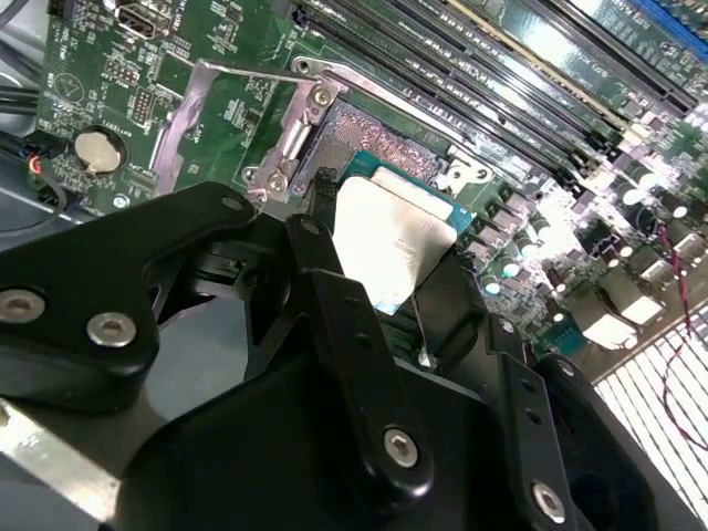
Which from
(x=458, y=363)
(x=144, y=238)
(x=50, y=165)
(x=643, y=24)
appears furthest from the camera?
(x=50, y=165)

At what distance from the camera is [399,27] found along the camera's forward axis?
0.17 m

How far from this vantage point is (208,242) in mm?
95

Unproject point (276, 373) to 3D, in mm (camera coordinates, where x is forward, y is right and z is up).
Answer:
(73, -13, -18)

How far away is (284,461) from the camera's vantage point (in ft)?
0.20

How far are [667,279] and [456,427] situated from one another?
202 millimetres

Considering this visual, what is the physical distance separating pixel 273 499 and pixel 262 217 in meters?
0.07

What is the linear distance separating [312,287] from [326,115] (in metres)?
0.12

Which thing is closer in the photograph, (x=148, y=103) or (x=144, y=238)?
(x=144, y=238)

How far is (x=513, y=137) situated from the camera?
194 mm

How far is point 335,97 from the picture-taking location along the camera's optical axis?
0.602 ft

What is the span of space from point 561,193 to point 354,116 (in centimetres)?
10.7

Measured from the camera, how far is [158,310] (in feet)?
0.30

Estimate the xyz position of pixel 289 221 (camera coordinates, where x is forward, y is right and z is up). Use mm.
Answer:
(109, -16, 10)

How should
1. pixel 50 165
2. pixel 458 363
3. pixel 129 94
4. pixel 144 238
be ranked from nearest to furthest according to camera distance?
1. pixel 144 238
2. pixel 458 363
3. pixel 129 94
4. pixel 50 165

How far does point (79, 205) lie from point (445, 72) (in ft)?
0.62

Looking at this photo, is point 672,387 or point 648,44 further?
point 672,387

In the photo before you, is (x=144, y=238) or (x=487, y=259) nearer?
(x=144, y=238)

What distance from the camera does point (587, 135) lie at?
0.19m

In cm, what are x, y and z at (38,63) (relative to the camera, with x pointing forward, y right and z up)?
(19.7, -14.3, 9.1)

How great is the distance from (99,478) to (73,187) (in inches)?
8.04

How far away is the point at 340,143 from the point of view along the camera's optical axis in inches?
7.66

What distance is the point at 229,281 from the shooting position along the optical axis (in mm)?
104
